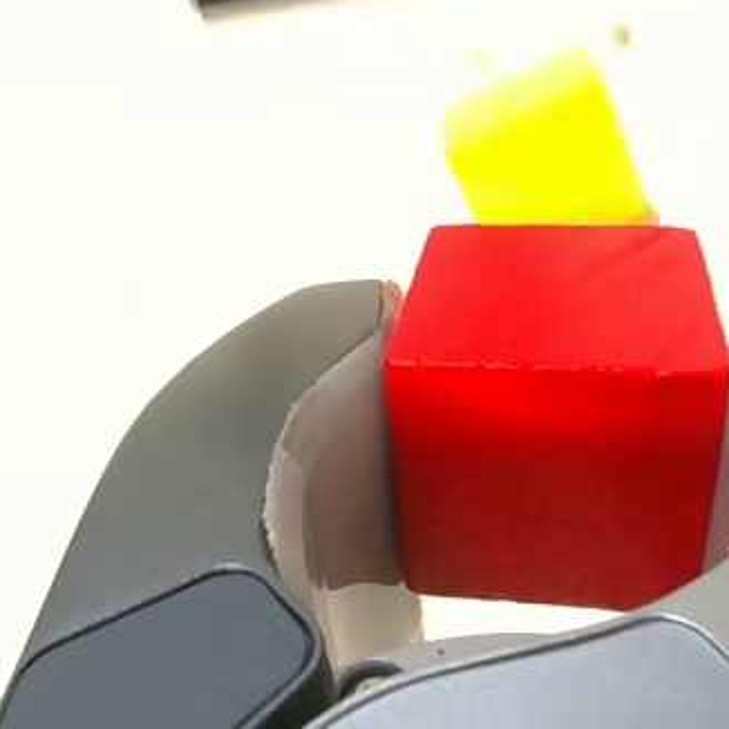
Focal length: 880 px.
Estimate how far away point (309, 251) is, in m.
0.269
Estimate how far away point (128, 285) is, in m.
0.280
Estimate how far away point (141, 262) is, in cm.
27.5
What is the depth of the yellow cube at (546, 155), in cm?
20.5
